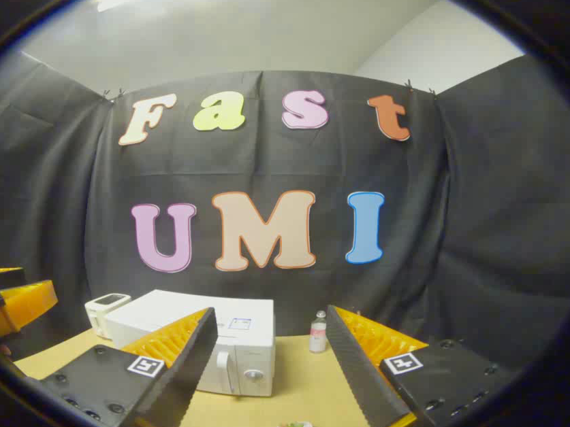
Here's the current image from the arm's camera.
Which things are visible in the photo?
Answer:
Colourful letters, dark curtain, white box-shaped appliance, small bottle, table, gripper fingers
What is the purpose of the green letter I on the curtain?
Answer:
The letter I on the curtain is blue rather than green, and it appears to form part of the displayed wording.
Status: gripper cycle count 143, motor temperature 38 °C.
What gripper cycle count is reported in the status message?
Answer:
The reported gripper cycle count is 143.
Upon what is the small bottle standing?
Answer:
The small bottle is standing on the tabletop.
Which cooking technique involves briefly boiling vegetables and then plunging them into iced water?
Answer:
Blanching
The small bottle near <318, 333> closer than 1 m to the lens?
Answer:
yes
